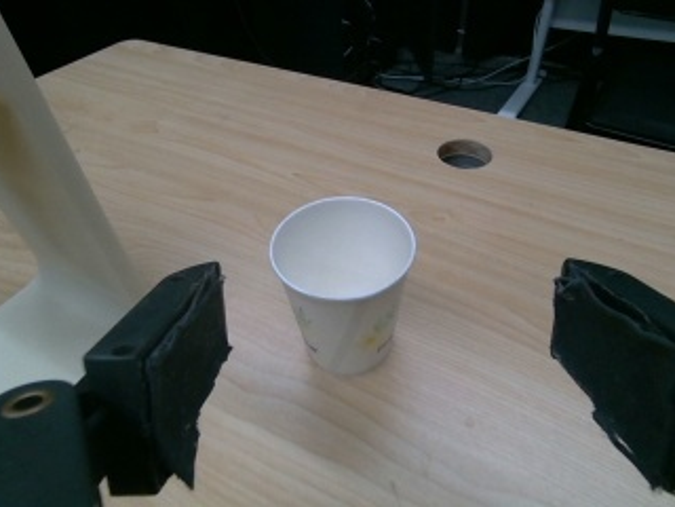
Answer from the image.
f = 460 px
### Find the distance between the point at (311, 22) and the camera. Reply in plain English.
I'd estimate 164.7 centimetres.

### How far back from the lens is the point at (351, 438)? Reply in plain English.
About 23.9 centimetres.

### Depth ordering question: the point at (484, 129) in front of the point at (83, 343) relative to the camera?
Nope

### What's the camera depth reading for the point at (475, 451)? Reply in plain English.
23.0 centimetres from the camera.

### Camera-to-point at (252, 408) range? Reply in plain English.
About 25.4 centimetres.

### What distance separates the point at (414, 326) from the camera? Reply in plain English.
Maybe 28.7 centimetres.

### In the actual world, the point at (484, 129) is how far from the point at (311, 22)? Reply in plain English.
Straight line: 141.4 centimetres.

